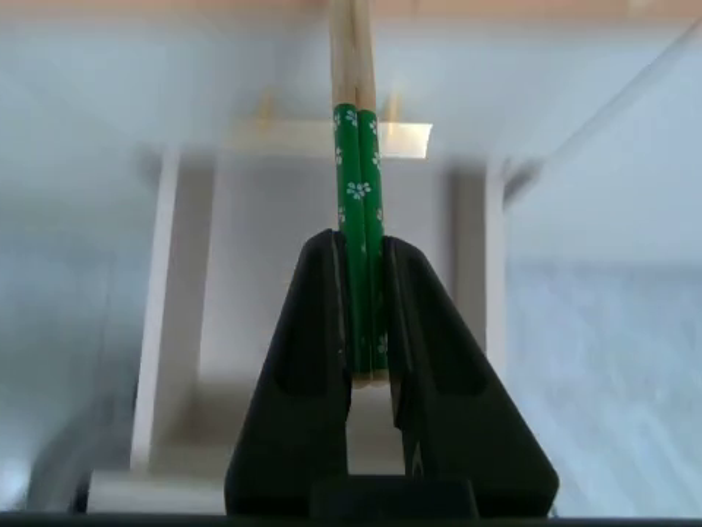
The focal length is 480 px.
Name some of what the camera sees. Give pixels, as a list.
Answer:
- chopsticks (356,174)

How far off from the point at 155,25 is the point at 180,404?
41.1 centimetres

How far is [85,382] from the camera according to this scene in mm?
961

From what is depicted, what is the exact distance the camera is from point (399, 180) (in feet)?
2.06

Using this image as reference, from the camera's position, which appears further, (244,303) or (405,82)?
(244,303)

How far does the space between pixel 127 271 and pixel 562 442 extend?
95.9 cm

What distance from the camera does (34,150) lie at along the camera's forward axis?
0.41 meters

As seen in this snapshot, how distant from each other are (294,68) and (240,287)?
379 mm

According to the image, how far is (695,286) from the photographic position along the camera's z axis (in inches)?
38.94

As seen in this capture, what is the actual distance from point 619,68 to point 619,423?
877 mm

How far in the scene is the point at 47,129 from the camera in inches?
14.61

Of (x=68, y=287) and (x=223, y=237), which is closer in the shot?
(x=223, y=237)

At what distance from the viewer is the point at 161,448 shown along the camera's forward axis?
47.7 centimetres

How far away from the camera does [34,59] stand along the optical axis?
0.28 metres

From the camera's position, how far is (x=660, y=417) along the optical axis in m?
0.97

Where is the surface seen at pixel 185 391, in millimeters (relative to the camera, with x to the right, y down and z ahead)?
(-192, 148, 544)

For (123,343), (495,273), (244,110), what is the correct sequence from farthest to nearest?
(123,343) > (495,273) > (244,110)

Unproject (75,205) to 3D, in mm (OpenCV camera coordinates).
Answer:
(-343, -72, 576)
